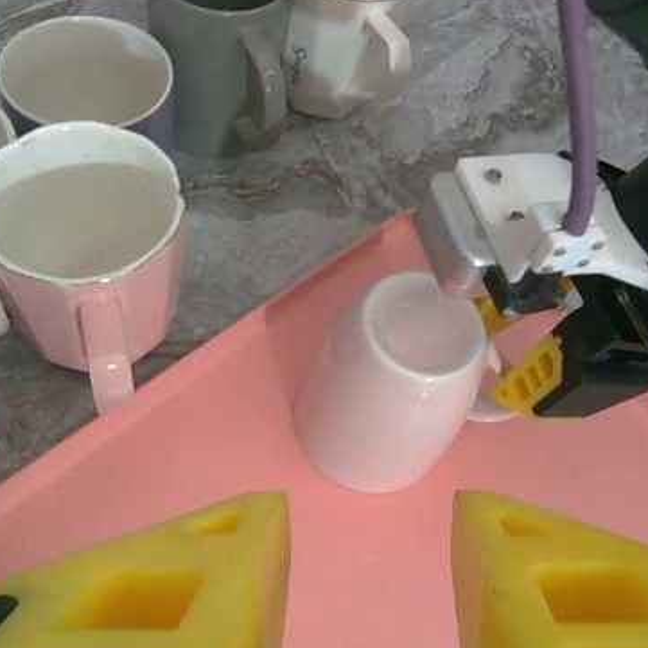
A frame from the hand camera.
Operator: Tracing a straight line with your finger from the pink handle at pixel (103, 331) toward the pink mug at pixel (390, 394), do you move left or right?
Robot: right
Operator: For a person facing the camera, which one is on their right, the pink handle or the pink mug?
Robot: the pink handle
